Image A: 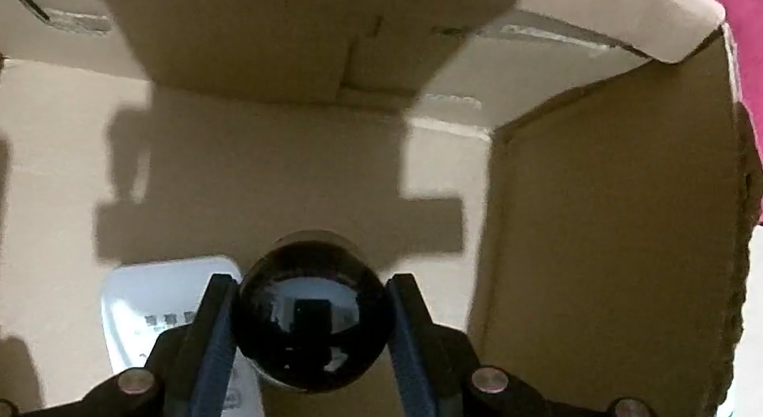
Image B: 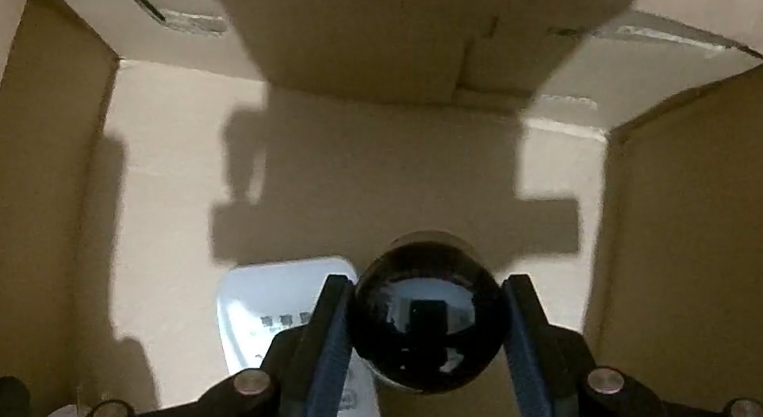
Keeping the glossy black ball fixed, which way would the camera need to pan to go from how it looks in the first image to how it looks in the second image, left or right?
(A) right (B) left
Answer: (B) left
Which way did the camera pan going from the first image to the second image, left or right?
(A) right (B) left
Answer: (B) left
